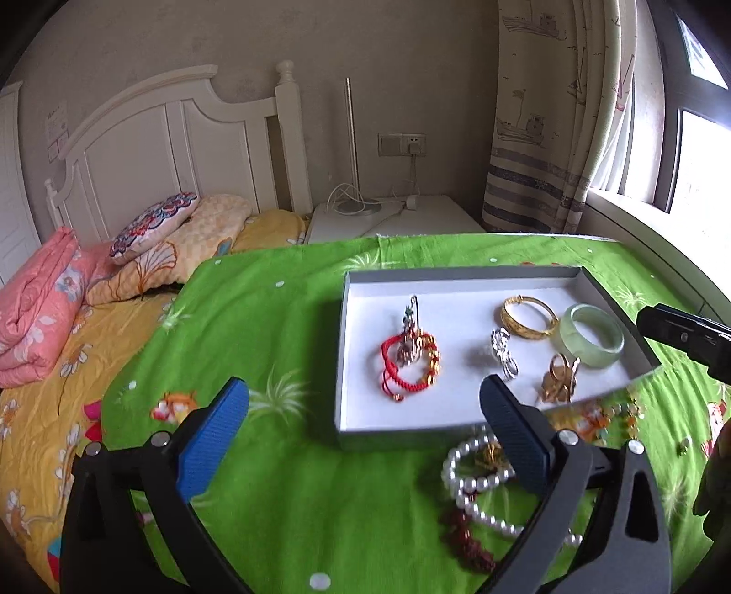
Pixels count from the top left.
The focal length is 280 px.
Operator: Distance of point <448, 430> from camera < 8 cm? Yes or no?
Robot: no
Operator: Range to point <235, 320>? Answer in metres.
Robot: around 0.279 m
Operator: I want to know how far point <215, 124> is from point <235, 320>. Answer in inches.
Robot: around 35.9 in
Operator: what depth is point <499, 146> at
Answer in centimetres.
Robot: around 69.1 cm
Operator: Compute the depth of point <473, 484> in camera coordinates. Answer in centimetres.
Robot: around 12.7 cm
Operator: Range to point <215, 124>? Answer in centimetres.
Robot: around 76.4 cm
